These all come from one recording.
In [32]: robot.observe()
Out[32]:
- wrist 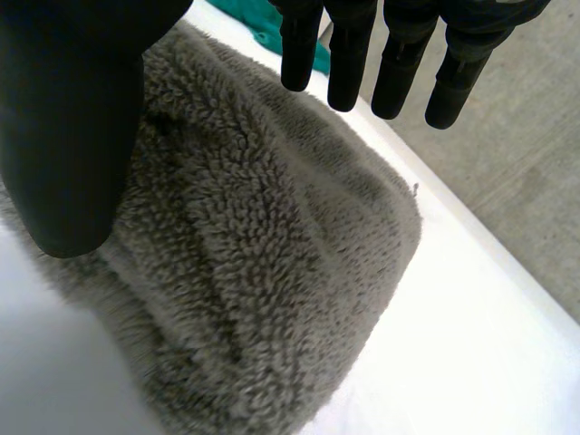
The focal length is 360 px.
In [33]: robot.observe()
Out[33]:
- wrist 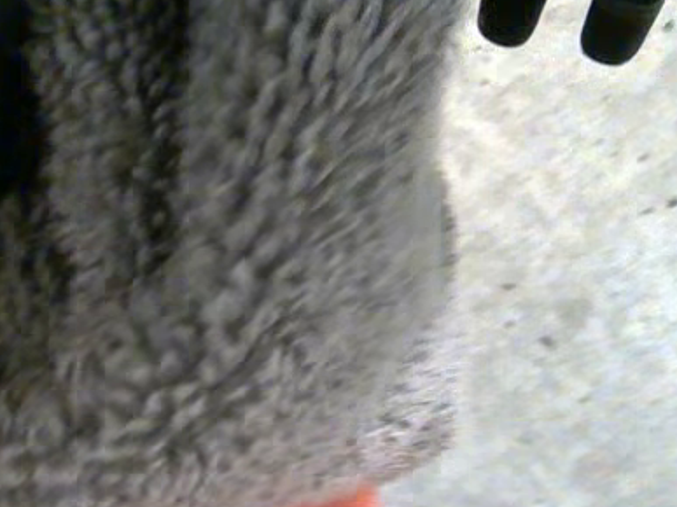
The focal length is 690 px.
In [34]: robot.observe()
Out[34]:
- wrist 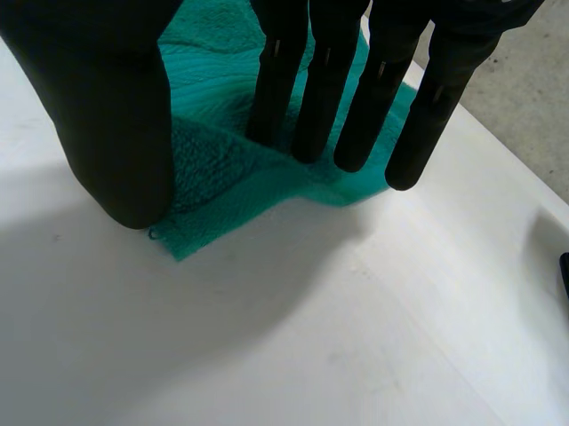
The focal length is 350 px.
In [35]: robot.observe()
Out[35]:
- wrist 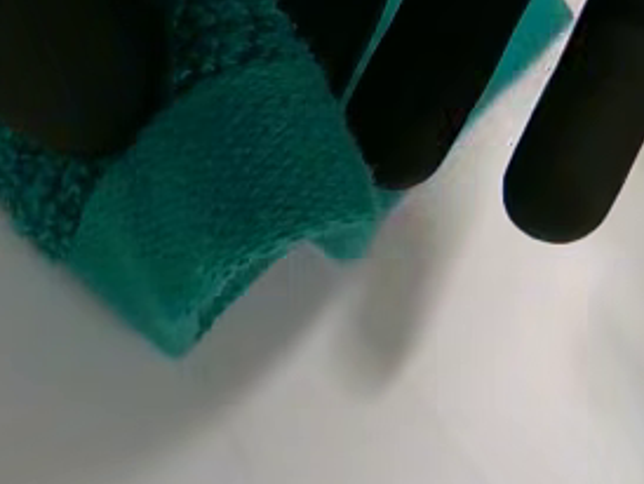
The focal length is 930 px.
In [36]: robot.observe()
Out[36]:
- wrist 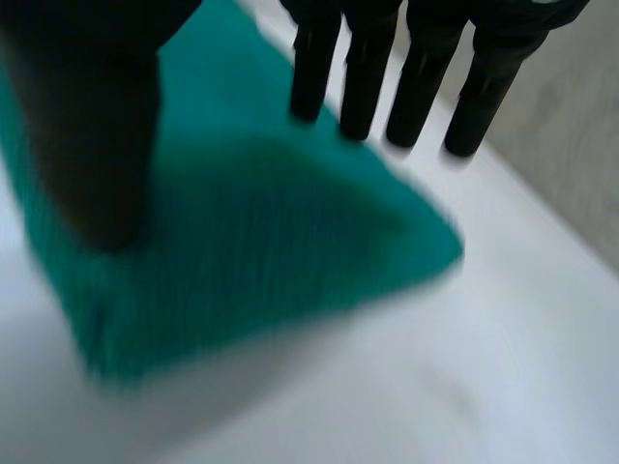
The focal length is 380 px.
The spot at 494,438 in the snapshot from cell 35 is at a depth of 0.167 m.
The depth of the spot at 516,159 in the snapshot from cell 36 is 0.607 m.
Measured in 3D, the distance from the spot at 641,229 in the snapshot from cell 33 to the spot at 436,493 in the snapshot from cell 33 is 0.263 m.
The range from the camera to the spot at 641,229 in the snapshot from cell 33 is 0.547 m.
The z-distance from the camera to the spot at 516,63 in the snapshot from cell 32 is 0.619 m.
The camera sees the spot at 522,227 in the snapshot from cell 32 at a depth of 0.600 m.
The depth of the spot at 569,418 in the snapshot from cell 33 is 0.553 m.
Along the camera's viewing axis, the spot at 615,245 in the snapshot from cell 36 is 0.532 m out.
